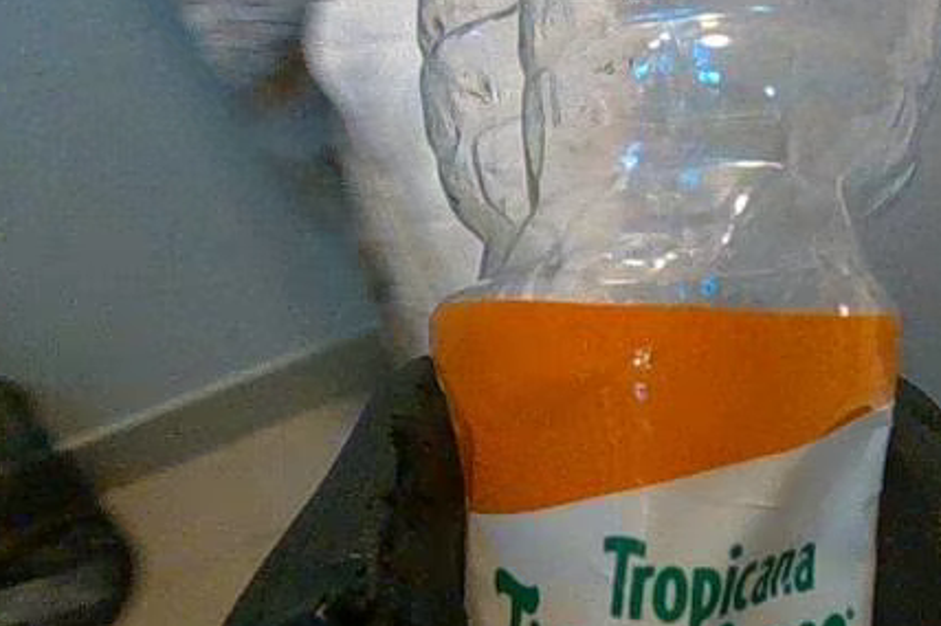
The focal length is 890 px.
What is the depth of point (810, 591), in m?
0.064
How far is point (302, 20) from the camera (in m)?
0.684
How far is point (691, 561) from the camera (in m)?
0.061
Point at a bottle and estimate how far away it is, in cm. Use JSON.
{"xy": [673, 315], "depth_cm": 6.2}
